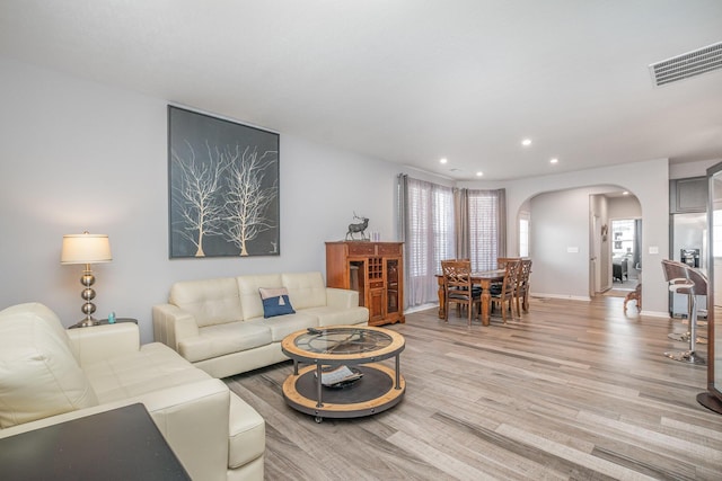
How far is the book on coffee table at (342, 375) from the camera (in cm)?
282.2
